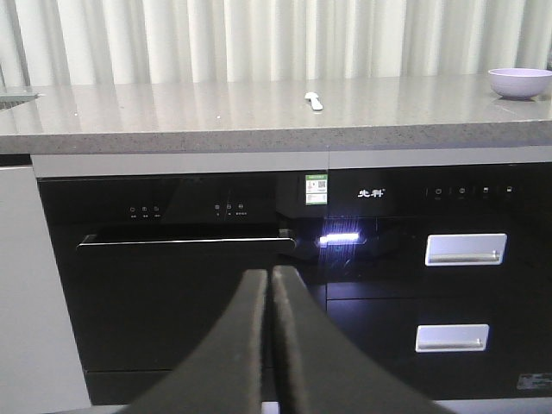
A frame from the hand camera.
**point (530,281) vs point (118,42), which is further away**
Point (118,42)

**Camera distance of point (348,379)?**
6.8 cm

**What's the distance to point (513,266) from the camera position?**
93.2 cm

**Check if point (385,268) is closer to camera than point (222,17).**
Yes

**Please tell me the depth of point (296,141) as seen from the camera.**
81.8 cm

